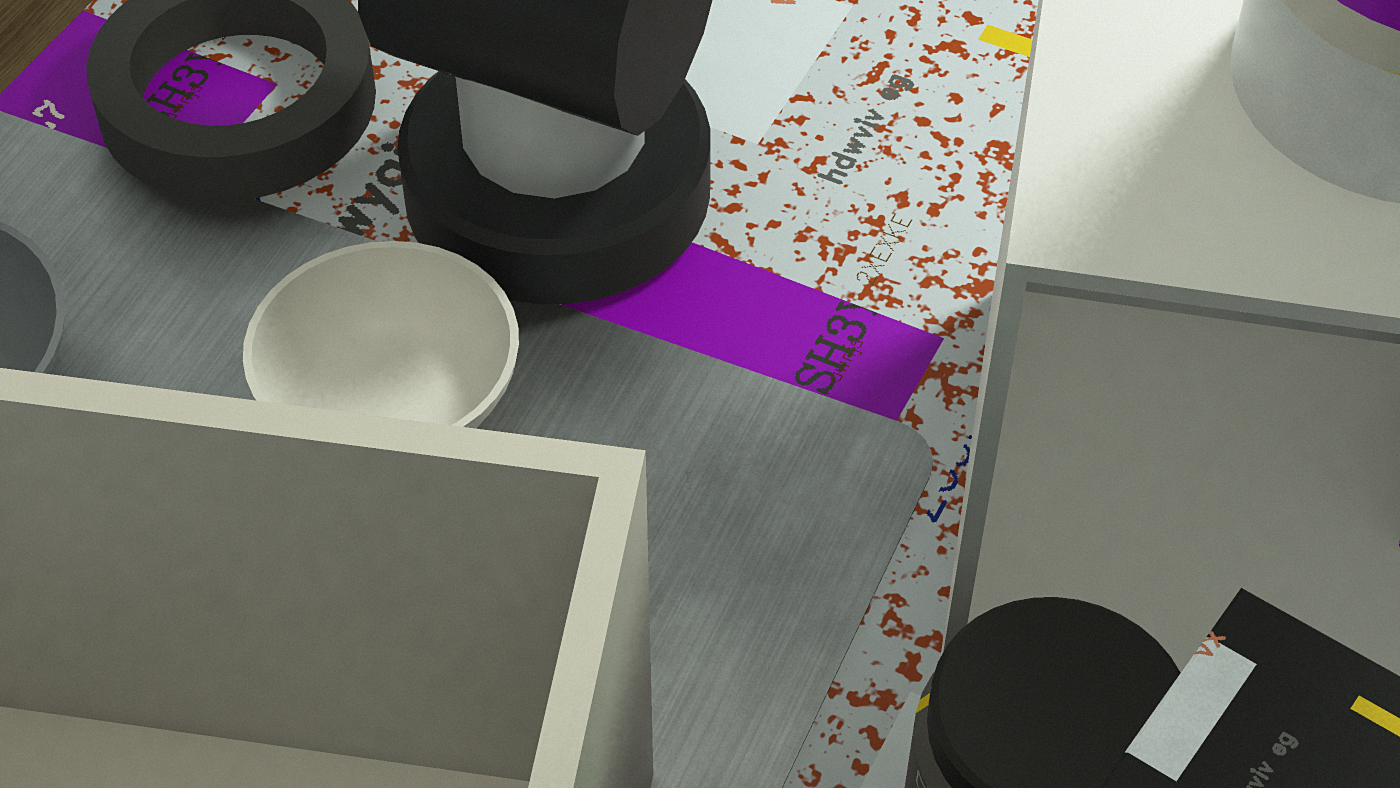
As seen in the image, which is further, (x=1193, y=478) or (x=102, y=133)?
(x=102, y=133)

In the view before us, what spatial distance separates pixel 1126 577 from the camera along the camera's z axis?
0.774 meters

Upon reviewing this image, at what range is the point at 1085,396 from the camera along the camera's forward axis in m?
0.822

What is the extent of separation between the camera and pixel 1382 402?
0.820 m

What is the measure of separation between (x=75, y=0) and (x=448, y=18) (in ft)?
5.187

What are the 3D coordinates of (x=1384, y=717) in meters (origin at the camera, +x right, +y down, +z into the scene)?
(0.143, 0.068, 0.484)

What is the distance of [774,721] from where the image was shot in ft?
2.441

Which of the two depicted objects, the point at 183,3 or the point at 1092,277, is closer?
the point at 1092,277

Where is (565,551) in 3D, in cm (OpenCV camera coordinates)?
(-3.6, 4.2, 62.2)

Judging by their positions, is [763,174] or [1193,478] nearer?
[1193,478]

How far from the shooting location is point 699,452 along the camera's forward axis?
2.660 feet

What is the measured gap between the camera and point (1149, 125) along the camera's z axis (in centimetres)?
58.0

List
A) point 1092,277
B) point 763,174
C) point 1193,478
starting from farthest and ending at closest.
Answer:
point 763,174
point 1193,478
point 1092,277

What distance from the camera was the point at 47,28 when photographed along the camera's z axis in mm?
2217

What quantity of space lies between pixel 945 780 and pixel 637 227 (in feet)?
0.921

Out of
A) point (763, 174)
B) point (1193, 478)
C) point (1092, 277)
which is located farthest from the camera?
point (763, 174)

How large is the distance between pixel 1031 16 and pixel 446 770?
41.4cm

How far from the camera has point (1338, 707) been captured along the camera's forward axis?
486 mm

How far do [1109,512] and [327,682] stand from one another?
0.272 metres

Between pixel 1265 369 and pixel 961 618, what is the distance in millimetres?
216

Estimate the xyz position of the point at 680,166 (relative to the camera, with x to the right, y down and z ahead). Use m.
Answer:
(-0.007, -0.083, 0.849)

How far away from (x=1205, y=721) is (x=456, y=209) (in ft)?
1.388

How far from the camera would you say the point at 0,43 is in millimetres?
2204
